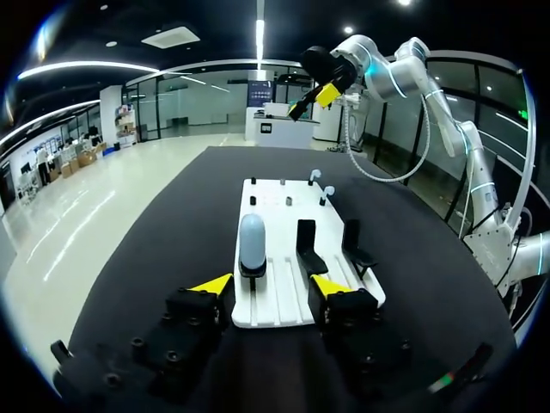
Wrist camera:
**For this image, is the camera closer to the surface at <198, 122> or not, when compared with the case at <251, 243>?**
Nope

**For this image, is the camera closer to the surface at <371, 144> or not, when compared with the surface at <329, 58>?**
Nope

**For this image, is the camera closer to the surface at <386, 210> or not, when compared with the surface at <355, 142>?**
Yep

**For this image, is the camera closer to the surface at <351, 307> or not, when compared with the surface at <331, 90>?**
Yep

**Estimate how far the surface at <371, 144> lies from the case at <251, 243> in the physical scene.**
Just about 406.8 centimeters.

**How far are the surface at <355, 142> and the surface at <386, 210> from each other?**
Close to 324.8 centimeters.

